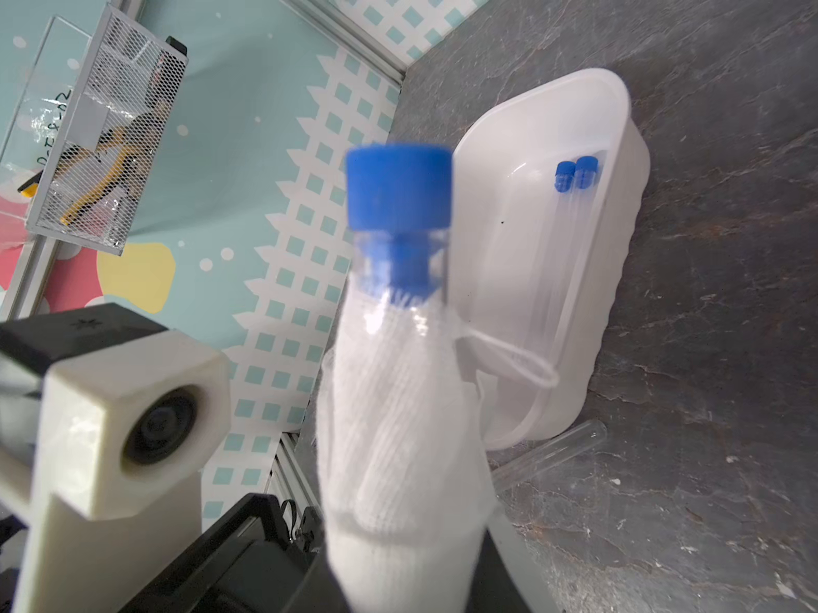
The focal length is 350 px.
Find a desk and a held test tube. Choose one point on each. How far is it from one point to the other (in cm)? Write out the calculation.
Desk: at (748, 377), depth ≈ 17.8 cm
Held test tube: at (400, 252), depth ≈ 5.4 cm
Gap in the image plane ≈ 18.3 cm
Depth gap = 17.8 - 5.4 = 12.4 cm
Straight-line distance = sqrt(gap in the image plane^2 + depth gap^2) = sqrt(18.3^2 + 12.4^2) = 22.1 cm
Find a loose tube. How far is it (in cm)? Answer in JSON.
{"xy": [554, 449], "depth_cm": 24.8}
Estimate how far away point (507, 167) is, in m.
0.340
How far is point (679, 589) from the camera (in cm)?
17.8
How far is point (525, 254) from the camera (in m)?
0.312
